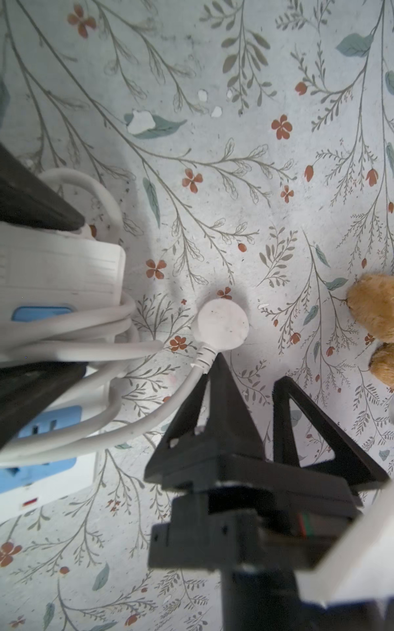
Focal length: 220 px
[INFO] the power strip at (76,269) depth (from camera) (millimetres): 90
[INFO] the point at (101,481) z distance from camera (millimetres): 165
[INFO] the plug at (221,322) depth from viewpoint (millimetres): 151
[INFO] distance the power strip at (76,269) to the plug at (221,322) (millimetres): 90
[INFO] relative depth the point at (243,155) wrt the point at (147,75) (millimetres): 30
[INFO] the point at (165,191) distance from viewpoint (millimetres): 143
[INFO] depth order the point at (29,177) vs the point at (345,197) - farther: point at (345,197)
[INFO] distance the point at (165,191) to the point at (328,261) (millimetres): 153
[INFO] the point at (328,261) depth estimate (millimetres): 208
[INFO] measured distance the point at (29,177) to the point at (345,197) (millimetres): 224
